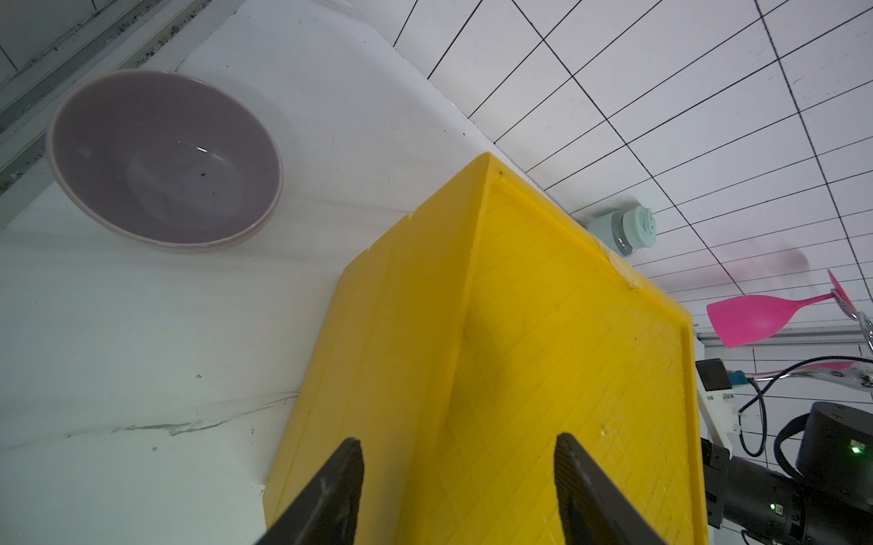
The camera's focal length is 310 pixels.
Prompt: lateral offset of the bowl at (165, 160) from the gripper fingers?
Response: 21.9 cm to the left

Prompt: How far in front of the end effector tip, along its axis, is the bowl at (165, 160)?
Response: 18.3 cm

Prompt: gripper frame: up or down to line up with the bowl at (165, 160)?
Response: up

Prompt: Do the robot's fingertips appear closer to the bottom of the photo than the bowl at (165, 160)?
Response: yes

